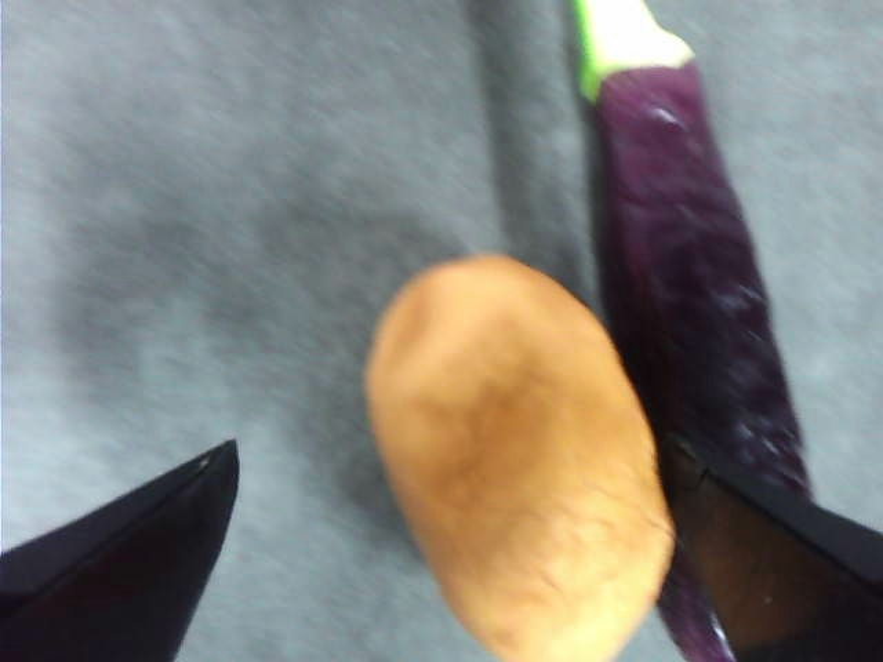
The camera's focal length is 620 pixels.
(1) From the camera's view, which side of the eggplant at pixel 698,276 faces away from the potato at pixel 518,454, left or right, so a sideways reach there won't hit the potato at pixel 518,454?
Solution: Right.
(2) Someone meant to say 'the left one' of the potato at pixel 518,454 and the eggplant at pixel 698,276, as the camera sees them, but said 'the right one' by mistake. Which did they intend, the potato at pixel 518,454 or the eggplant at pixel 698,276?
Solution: The potato.
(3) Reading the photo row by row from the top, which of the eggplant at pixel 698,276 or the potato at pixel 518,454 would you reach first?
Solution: The eggplant.
